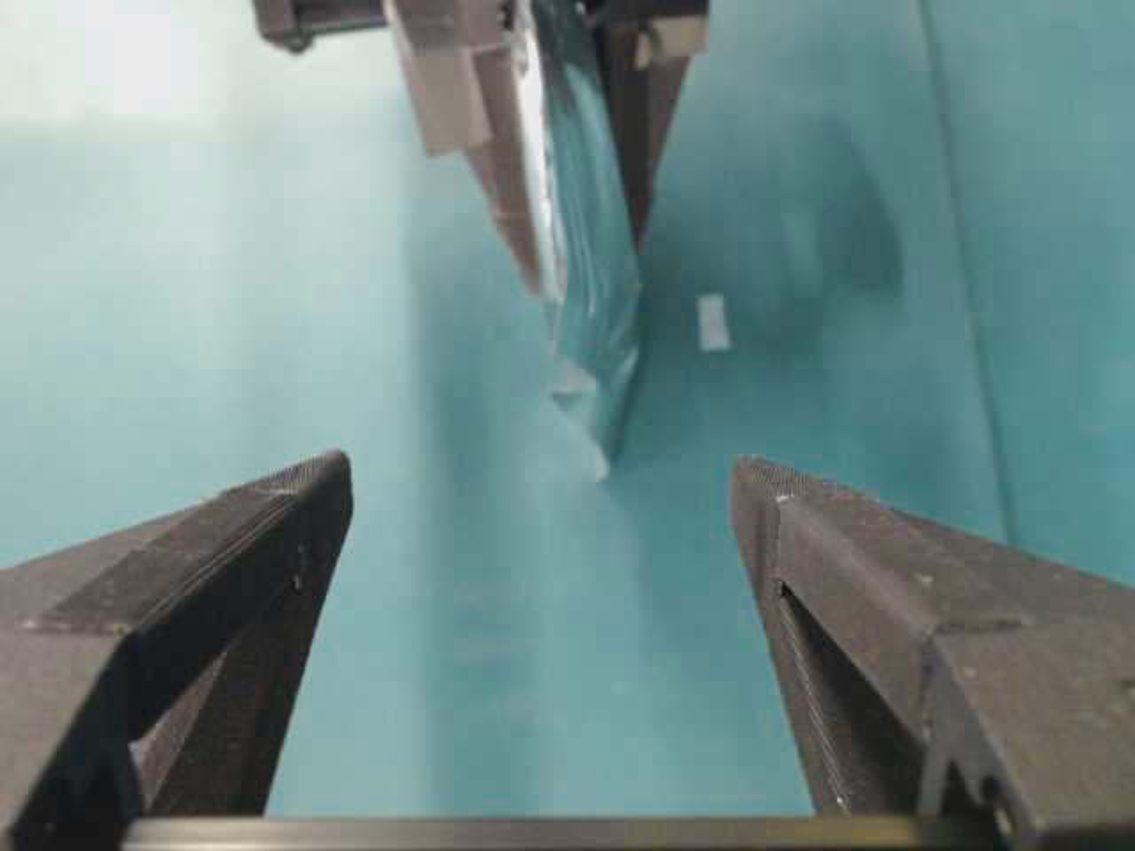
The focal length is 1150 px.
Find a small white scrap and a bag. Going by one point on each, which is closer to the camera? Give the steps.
Small white scrap: pixel (715, 323), depth ≈ 38.2 cm
Bag: pixel (587, 286), depth ≈ 29.9 cm
Depths: 29.9 < 38.2
Closer to the camera: bag
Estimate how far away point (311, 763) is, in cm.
35.4
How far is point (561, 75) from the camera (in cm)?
27.9
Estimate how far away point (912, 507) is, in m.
0.369
